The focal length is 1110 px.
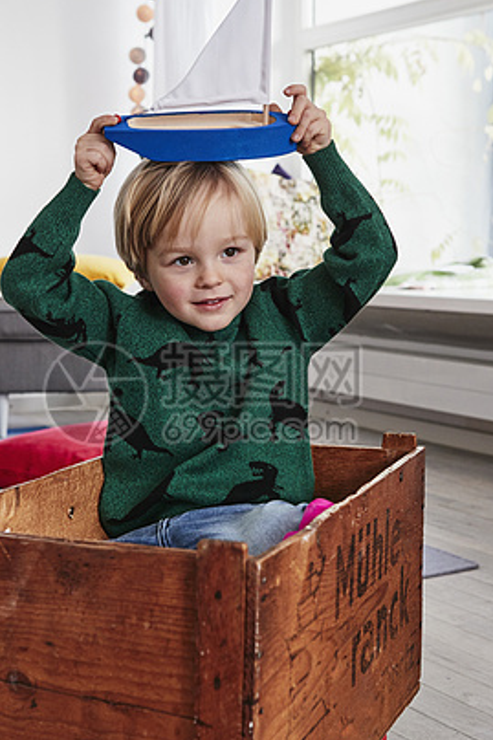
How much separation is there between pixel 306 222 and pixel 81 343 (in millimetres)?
2727

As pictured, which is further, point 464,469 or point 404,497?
point 464,469

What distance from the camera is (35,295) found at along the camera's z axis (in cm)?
124

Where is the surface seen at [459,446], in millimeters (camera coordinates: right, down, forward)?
(683, 245, 3606)

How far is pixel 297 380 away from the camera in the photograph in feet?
4.45

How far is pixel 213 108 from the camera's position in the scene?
4.14 ft

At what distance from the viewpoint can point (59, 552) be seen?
3.09 ft

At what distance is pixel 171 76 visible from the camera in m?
4.38

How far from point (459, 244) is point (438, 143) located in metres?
0.39

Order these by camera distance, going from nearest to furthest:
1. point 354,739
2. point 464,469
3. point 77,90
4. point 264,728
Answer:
point 264,728
point 354,739
point 464,469
point 77,90

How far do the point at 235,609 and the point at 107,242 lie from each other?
385 cm

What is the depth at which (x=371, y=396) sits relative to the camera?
3.83 metres

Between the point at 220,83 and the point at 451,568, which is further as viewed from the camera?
the point at 451,568

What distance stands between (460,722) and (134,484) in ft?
1.94

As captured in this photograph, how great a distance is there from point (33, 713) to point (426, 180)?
3.54 metres

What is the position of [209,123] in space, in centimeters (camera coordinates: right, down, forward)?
(-4, -26, 118)

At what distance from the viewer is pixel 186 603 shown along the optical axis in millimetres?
908

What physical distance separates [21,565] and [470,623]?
114 centimetres

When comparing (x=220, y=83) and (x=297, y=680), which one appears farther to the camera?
(x=220, y=83)

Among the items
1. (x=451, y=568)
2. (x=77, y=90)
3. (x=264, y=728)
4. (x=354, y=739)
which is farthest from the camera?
(x=77, y=90)

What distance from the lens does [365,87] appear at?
4.52 m

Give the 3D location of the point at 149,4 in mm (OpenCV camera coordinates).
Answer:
(-400, -1504, 4599)

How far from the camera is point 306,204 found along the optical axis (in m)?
3.97
